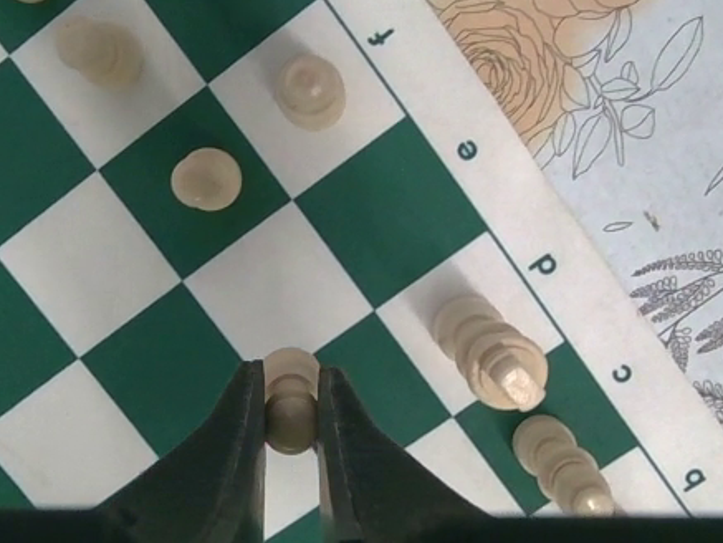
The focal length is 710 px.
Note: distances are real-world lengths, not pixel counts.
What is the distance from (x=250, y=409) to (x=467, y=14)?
0.122 meters

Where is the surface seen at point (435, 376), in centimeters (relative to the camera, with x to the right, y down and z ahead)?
(2.0, 2.9, 19.6)

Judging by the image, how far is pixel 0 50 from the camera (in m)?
0.179

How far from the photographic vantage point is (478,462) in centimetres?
20.0

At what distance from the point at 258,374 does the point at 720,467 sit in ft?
0.469

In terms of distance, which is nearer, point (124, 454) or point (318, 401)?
point (318, 401)

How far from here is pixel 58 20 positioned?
17.9 cm

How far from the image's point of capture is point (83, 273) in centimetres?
18.8

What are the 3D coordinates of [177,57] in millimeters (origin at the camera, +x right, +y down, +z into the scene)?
(-48, -55, 181)

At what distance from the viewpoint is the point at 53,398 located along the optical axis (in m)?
0.192

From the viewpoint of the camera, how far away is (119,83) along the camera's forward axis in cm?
17.8

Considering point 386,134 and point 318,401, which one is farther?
point 386,134

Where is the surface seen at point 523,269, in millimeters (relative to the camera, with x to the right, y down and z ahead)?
(42, -1, 193)

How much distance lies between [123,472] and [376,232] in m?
0.098

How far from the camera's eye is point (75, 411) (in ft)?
0.632

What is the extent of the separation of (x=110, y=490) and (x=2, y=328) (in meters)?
0.055

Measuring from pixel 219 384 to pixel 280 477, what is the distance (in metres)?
0.032

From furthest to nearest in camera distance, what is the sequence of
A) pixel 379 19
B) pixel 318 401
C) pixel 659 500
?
pixel 659 500 > pixel 379 19 > pixel 318 401

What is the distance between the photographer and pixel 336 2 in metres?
0.181

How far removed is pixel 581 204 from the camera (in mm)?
193

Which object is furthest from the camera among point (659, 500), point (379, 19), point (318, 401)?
point (659, 500)

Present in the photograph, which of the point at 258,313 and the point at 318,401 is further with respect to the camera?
the point at 258,313

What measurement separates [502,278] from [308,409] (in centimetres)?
8.4
